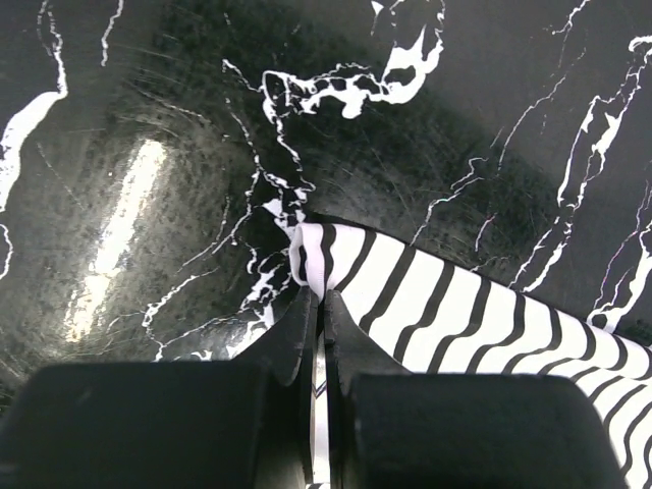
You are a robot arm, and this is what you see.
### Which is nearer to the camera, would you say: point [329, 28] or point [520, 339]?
Closer: point [329, 28]

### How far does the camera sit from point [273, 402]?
4.4 cm from the camera.

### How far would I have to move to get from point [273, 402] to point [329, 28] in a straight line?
They're about 12.4 cm apart.

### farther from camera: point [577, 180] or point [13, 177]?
Point [577, 180] is farther.

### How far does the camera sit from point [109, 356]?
It's 14.6 cm away.

